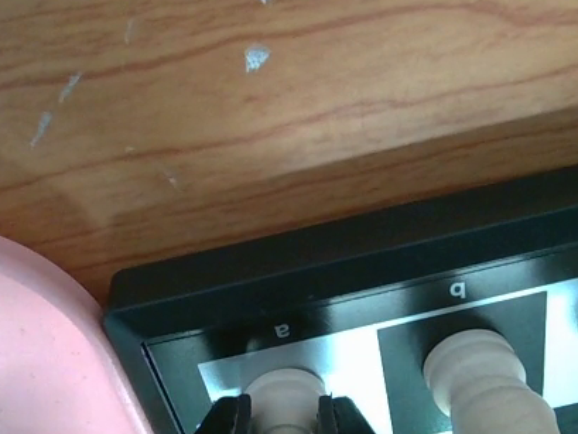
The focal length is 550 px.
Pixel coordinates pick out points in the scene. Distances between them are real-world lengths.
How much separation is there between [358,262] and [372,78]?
0.032 meters

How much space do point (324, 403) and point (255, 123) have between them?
0.048m

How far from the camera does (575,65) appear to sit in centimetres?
9.8

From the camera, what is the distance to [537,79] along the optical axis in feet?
0.324

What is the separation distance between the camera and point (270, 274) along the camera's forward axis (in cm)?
9.5

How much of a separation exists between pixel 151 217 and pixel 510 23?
71 mm

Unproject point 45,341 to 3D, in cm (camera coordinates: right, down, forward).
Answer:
(-4.9, 2.5, 11.0)

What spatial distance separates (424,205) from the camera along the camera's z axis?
104mm

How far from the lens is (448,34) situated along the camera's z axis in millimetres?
93

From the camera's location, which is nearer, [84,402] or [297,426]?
[297,426]

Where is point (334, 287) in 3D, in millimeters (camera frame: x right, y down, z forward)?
(8, 12, 95)

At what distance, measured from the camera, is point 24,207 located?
0.327 ft

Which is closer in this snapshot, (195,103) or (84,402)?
(195,103)

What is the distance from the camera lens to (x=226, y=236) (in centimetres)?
10.7

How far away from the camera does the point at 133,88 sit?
92mm

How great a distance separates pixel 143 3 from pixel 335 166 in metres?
0.042

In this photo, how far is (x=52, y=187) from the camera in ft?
0.323

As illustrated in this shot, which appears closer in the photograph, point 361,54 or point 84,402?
point 361,54

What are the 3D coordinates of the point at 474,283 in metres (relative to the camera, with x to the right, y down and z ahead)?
(0.032, 0.012, 0.097)

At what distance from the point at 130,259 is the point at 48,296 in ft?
0.062

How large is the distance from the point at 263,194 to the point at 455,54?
4.2cm
